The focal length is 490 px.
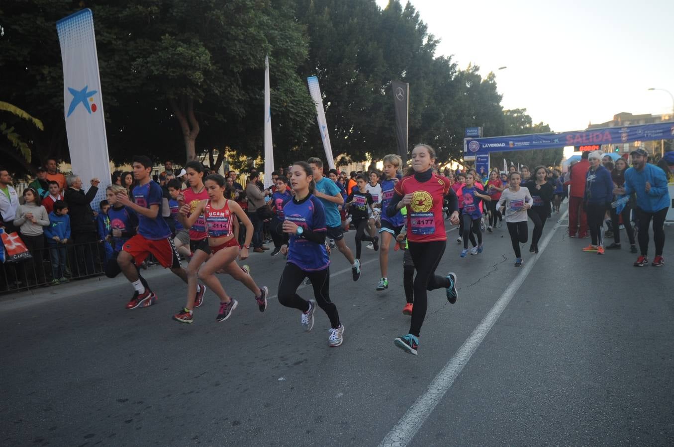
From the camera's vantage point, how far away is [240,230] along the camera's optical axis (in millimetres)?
13648

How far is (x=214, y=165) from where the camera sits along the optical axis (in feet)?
89.0

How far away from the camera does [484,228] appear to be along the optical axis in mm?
15828

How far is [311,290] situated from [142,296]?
2412 mm

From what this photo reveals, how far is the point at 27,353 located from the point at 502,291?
5.82 meters

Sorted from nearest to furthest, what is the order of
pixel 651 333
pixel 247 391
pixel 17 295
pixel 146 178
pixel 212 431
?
1. pixel 212 431
2. pixel 247 391
3. pixel 651 333
4. pixel 146 178
5. pixel 17 295

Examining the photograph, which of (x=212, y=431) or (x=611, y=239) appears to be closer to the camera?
(x=212, y=431)

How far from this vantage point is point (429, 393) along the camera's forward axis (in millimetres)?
3557

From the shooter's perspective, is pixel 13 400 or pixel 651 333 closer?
pixel 13 400

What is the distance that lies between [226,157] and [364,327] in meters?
34.2

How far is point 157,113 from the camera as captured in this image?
2203cm

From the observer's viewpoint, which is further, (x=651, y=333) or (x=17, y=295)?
(x=17, y=295)

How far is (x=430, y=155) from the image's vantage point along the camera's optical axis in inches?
189

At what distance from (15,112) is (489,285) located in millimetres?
10323

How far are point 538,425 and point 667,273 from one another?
607 centimetres

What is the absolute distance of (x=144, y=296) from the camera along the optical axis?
687 centimetres

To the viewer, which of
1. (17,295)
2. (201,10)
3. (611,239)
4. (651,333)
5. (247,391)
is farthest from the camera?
(201,10)

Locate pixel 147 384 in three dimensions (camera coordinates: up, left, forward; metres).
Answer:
(-1.32, 1.55, 4.02)

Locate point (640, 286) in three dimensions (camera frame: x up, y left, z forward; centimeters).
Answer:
(-89, -426, 686)

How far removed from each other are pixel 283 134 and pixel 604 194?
16.8 metres

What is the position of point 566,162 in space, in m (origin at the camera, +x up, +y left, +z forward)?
(4.58, -17.23, 36.78)

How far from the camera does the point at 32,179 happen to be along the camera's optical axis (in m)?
20.5

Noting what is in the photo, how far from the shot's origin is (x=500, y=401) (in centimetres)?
340
